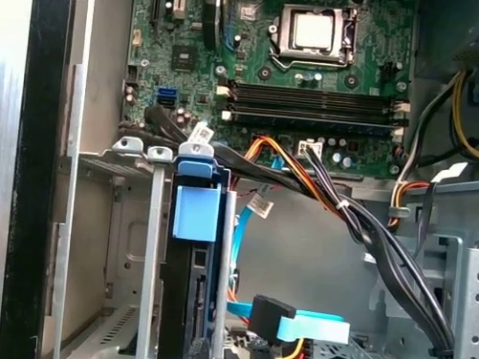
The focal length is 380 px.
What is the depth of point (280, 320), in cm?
12.9
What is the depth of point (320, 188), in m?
0.274
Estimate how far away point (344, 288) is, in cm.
34.1
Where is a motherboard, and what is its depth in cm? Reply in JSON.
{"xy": [295, 58], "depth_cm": 32.4}
